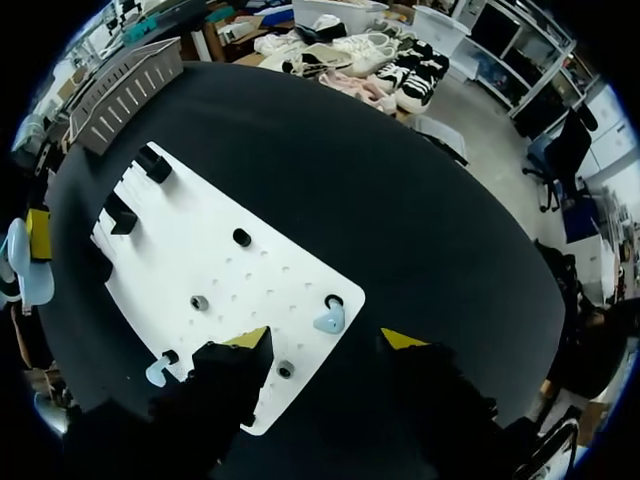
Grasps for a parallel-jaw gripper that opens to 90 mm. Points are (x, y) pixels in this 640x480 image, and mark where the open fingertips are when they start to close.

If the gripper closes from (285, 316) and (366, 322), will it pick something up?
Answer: Yes

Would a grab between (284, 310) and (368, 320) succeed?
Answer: Yes

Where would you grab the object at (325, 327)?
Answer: [[300, 331], [354, 290]]

